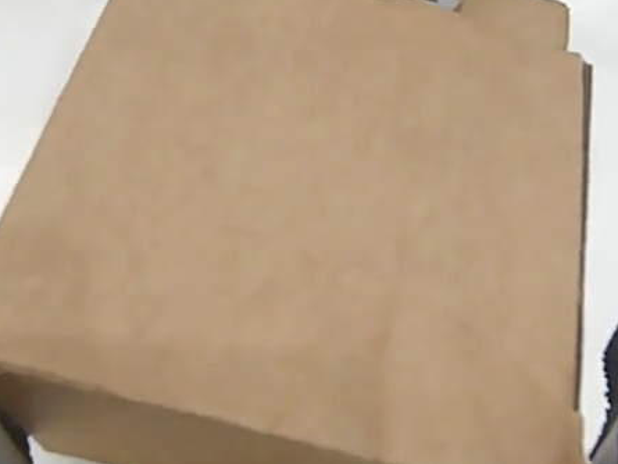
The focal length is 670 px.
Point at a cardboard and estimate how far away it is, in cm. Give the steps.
Position in the image: (286, 249)
Endpoints: (41, 137), (579, 319)
Span in the image = sqrt((579 - 41)^2 + (319 - 137)^2) = 568 px
True span: about 8.1 cm
Depth = focal length * true span / span in the image = 670 * 8.1 / 568 = 9.6 cm
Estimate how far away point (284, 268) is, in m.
0.088
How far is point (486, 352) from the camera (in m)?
0.090
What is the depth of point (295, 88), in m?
0.103
